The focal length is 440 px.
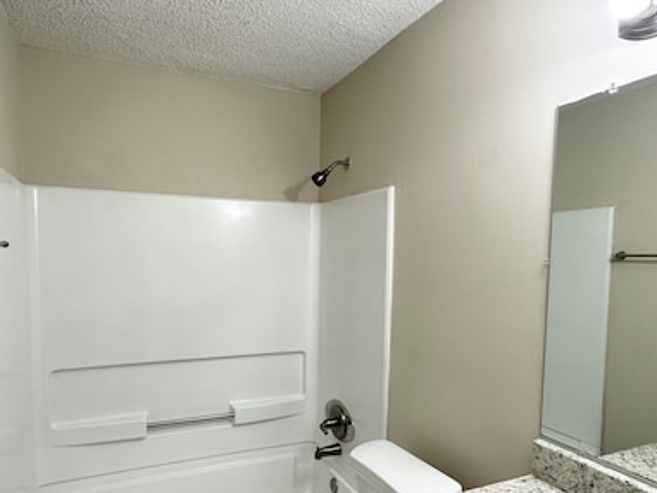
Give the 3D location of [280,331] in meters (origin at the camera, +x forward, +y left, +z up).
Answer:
(2.41, 0.28, -0.49)

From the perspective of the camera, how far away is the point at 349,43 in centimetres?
199

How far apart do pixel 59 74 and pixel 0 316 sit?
1.16 m

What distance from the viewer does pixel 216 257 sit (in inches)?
89.7

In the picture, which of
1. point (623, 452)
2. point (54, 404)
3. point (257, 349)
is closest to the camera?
point (623, 452)

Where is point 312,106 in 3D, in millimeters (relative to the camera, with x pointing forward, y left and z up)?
(2564, 105, 769)

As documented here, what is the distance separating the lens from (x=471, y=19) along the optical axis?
1.58 meters

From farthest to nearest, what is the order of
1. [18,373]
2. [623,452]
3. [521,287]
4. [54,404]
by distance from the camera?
[54,404], [18,373], [521,287], [623,452]

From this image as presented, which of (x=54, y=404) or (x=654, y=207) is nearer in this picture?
(x=654, y=207)

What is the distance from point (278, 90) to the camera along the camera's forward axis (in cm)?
247

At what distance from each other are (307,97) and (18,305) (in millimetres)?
1780

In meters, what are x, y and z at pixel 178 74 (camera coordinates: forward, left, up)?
(2.23, 0.76, 0.83)

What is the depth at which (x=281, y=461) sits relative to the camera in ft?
7.66

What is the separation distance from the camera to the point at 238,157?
2.37 meters

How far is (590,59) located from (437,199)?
1.98 feet

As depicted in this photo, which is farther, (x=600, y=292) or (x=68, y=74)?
(x=68, y=74)

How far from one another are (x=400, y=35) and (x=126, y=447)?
2252 mm

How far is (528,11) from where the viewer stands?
1389mm

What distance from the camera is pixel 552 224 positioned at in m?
1.29

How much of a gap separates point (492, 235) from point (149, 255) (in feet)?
5.15

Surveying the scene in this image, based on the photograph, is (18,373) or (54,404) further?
(54,404)

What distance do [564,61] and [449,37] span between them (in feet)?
1.64

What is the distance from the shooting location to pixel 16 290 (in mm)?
1674
